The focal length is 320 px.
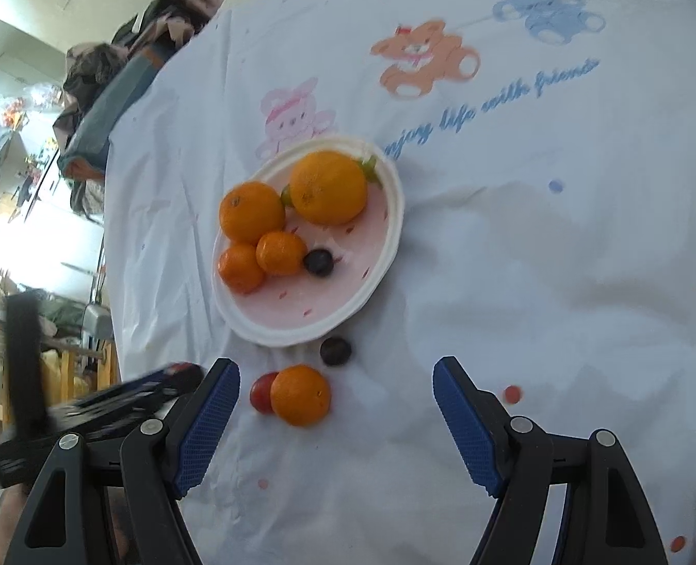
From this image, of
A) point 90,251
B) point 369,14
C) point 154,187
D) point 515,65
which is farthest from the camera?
point 90,251

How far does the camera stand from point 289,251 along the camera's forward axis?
25.0 centimetres

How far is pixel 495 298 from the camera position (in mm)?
178

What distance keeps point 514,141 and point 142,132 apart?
22.83 inches

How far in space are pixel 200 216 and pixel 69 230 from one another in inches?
99.29

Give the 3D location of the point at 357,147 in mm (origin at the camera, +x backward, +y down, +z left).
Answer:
(-256, -116, -9)

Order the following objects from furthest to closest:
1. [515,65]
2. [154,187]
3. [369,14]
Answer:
[154,187], [369,14], [515,65]

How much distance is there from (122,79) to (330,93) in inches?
23.01

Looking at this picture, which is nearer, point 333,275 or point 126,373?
point 333,275

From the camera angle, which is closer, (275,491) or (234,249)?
(275,491)

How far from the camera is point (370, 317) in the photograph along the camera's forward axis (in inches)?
8.71

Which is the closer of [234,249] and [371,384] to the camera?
[371,384]

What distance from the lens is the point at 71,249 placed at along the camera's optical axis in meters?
1.79

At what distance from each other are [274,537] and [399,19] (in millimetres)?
552

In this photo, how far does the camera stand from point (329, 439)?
0.21 m

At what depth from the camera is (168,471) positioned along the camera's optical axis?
0.191 feet

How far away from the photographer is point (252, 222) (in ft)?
0.87

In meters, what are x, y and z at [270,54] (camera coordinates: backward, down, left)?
(-0.400, -0.362, 0.120)

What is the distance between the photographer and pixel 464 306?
0.19 metres

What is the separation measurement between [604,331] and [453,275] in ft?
0.34

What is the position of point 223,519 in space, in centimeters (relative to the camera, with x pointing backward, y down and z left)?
(-20.9, 21.3, 10.9)

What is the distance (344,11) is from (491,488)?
1.800 feet

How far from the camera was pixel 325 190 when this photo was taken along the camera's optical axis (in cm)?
22.5
